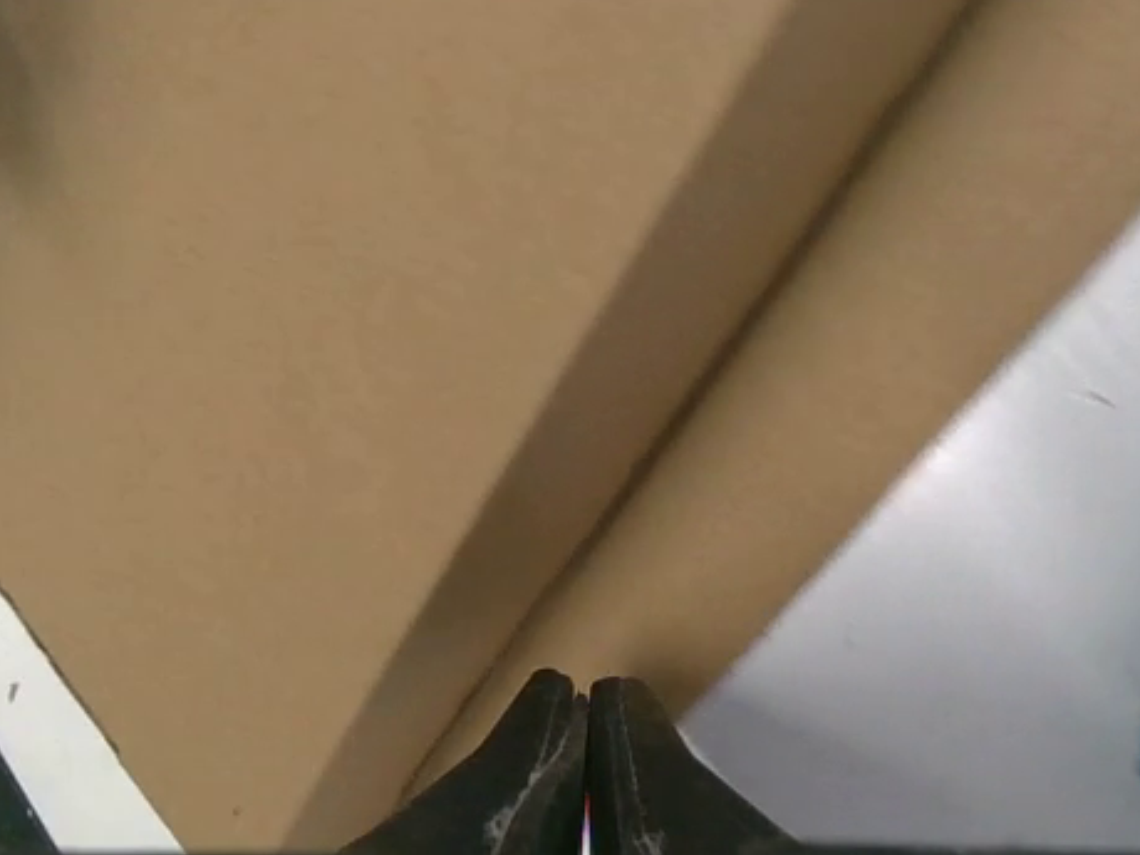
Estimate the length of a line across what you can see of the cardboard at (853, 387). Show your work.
Real size ≈ 2.8 cm
Edges: (766, 309), (921, 448)
Apparent size = √((921 - 766)² + (448 - 309)²) = 208 px
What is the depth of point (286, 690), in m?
0.158
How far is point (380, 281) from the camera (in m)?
0.125
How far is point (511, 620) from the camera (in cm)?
15.9
